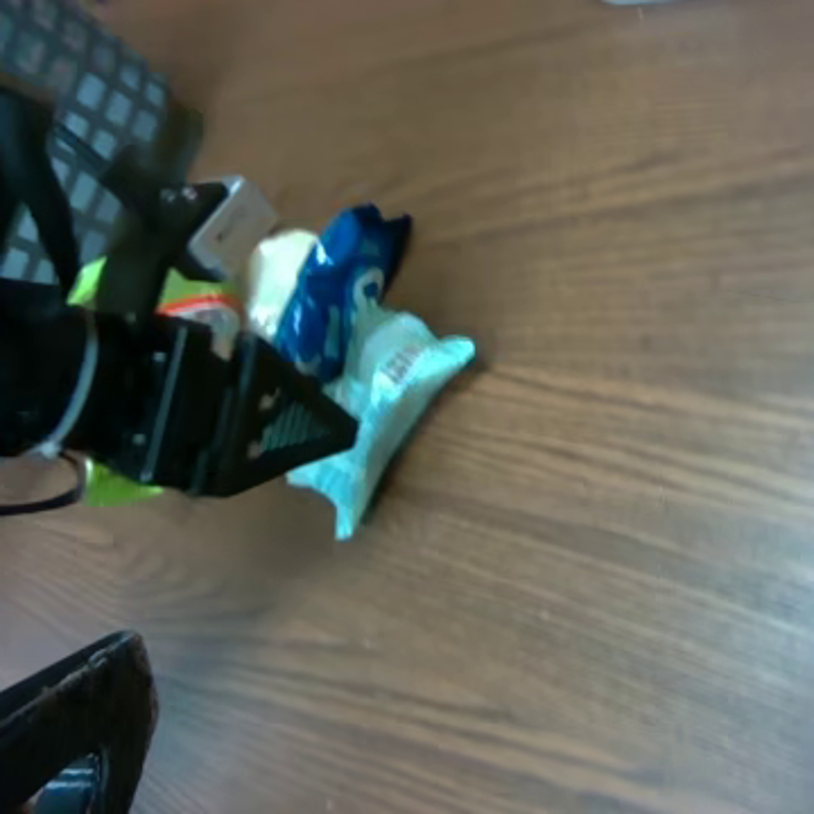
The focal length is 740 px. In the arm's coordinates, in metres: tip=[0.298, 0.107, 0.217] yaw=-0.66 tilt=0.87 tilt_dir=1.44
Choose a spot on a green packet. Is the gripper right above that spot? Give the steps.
Green packet: at (222, 308)
Going straight down, the gripper lands at: (808, 644)
Offset right in the image ≈ -0.324 m
Offset up in the image ≈ 0.198 m
Image right, in the arm's axes = (cos(yaw), sin(yaw)) = (cos(-0.66), sin(-0.66)) = (0.790, -0.613)
Image up, in the arm's axes = (-sin(yaw), cos(yaw)) = (0.613, 0.790)
Move = offset right × image right + offset up × image up = -0.324 × (0.790, -0.613) + 0.198 × (0.613, 0.790) = (-0.135, 0.355) m
New position = tip + move = (0.298, 0.107) + (-0.135, 0.355) = (0.163, 0.462) m
Length of the move = √((-0.135)² + 0.355²) = 0.380 m
Lined up (within 0.02 m)? 0.380 ≥ 0.02, so no
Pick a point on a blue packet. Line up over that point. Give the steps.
Blue packet: at (353, 263)
Going straight down, the gripper lands at: (808, 644)
Offset right in the image ≈ -0.227 m
Offset up in the image ≈ 0.211 m
Image right, in the arm's axes = (cos(yaw), sin(yaw)) = (cos(-0.66), sin(-0.66)) = (0.790, -0.613)
Image up, in the arm's axes = (-sin(yaw), cos(yaw)) = (0.613, 0.790)
Move = offset right × image right + offset up × image up = -0.227 × (0.790, -0.613) + 0.211 × (0.613, 0.790) = (-0.050, 0.306) m
New position = tip + move = (0.298, 0.107) + (-0.050, 0.306) = (0.248, 0.413) m
Length of the move = √((-0.050)² + 0.306²) = 0.310 m
Lined up before moving (within 0.02 m)? 0.310 ≥ 0.02, so no
